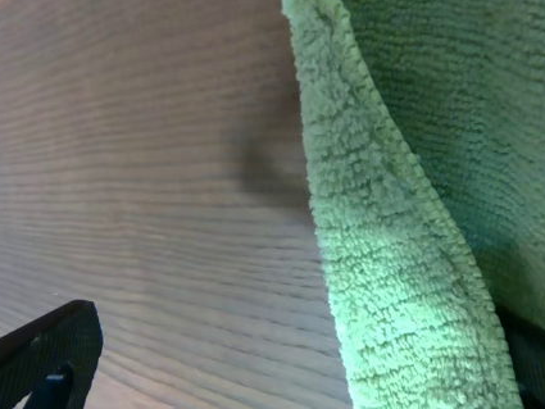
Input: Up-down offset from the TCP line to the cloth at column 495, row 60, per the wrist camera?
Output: Up: 0.057 m.
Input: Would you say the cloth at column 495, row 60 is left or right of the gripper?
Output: Right.
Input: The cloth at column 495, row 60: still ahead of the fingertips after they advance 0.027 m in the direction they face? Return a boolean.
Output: False
